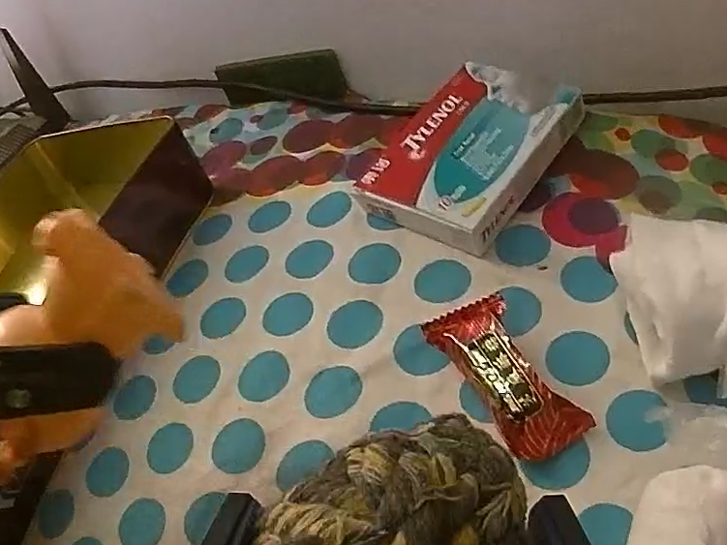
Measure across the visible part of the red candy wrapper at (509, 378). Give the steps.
Real span ≈ 6.4 cm
Edge pixels: (457, 309), (563, 449)
Apparent span = √((563 - 457)² + (449 - 309)²) = 176 px
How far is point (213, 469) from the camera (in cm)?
22.6
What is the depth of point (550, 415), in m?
0.191
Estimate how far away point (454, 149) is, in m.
0.262
